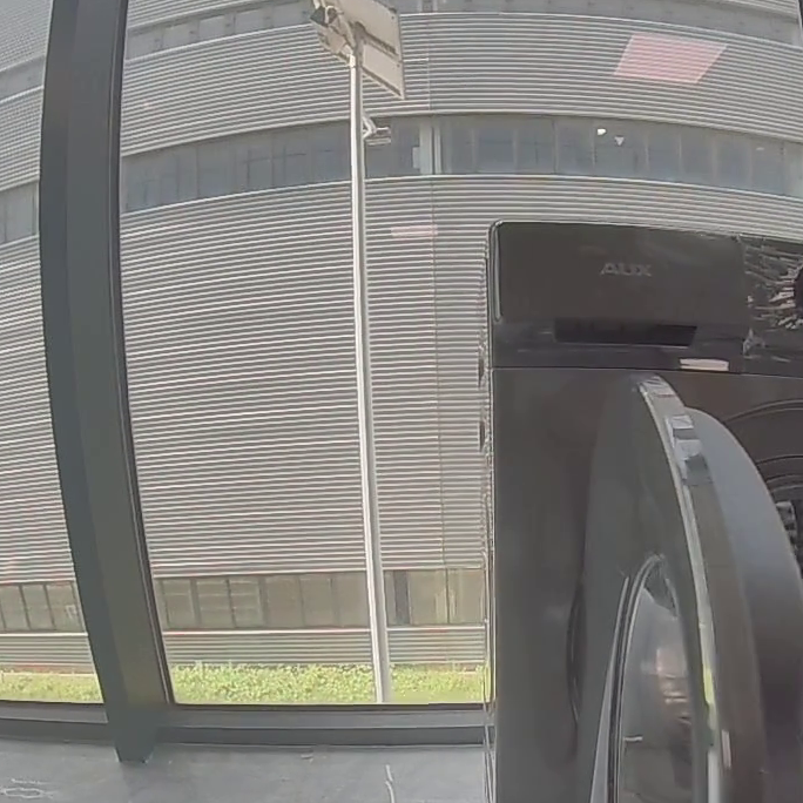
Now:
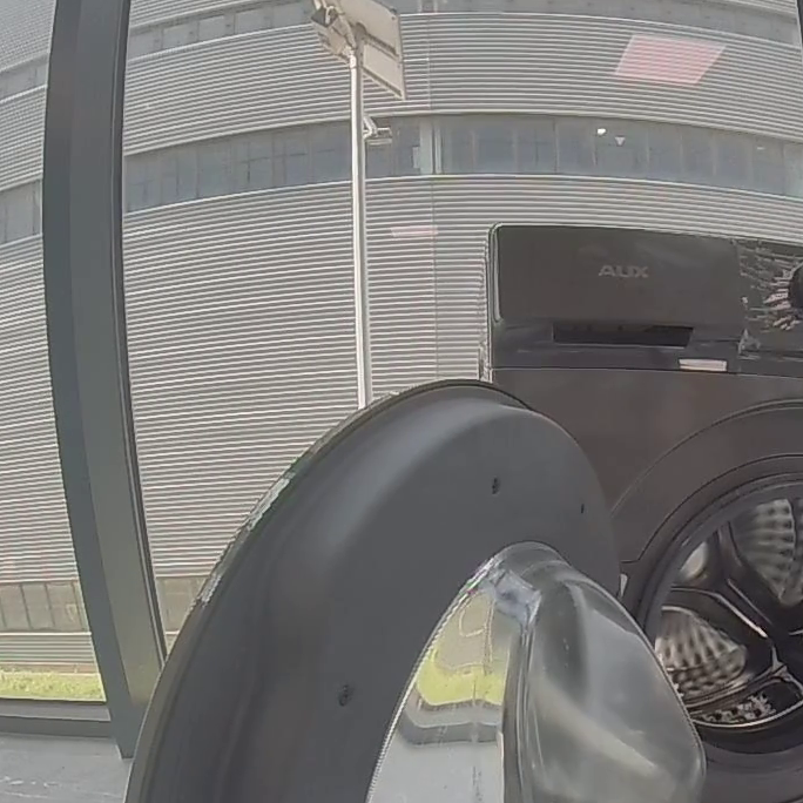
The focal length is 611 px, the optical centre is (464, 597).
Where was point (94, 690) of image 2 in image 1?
[92, 692]
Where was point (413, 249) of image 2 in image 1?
[414, 249]
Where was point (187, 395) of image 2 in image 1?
[187, 394]
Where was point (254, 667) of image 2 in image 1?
moved
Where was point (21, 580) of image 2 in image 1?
[21, 581]
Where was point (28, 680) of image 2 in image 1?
[27, 681]
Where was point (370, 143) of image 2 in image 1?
[369, 143]
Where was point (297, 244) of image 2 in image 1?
[297, 244]
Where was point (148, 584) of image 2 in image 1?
[145, 585]
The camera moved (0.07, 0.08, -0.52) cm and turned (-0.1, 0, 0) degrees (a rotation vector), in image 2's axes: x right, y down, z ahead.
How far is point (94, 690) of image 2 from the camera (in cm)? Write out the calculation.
In image 1: (92, 692)
Lens distortion: too large to triangulate
Depth by eye ≈ 128.6 cm
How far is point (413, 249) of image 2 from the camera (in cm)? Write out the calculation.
In image 1: (414, 249)
Lens distortion: too large to triangulate
Depth by eye ≈ 101.6 cm
